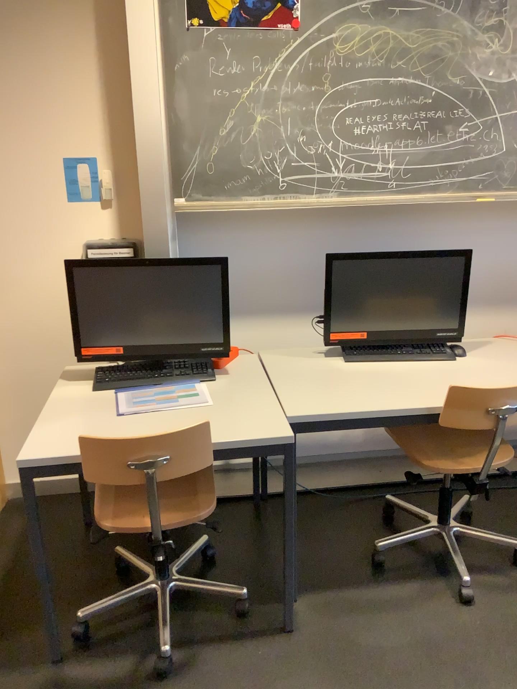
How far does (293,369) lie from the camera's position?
2248 mm

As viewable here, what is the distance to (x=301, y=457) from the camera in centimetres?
281

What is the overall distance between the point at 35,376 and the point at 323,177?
1.55 m

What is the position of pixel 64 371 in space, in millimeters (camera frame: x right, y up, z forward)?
(-780, -140, 2320)

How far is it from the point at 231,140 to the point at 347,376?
1016mm

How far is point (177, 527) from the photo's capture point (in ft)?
6.70

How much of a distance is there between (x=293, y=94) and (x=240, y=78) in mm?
213

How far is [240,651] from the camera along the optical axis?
6.08 ft

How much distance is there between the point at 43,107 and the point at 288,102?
992mm

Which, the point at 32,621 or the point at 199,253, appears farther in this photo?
the point at 199,253

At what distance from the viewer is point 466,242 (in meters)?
2.71

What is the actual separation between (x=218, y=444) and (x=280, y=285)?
1.13 m

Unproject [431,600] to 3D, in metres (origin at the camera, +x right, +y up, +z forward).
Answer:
(0.61, -0.93, 2.03)

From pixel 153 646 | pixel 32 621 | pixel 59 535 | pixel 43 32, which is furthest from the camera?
pixel 59 535

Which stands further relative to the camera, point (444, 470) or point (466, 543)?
point (466, 543)

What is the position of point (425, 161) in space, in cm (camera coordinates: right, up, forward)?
(68, 71, 233)

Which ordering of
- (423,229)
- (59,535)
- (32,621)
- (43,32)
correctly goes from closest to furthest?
(32,621) → (43,32) → (59,535) → (423,229)

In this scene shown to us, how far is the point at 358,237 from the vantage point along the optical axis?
8.65ft

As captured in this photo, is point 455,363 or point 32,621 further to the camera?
point 455,363

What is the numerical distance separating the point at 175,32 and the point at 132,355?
120cm

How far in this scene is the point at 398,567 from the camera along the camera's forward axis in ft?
7.17

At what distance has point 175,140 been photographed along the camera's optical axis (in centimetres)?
220

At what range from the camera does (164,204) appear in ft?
7.34
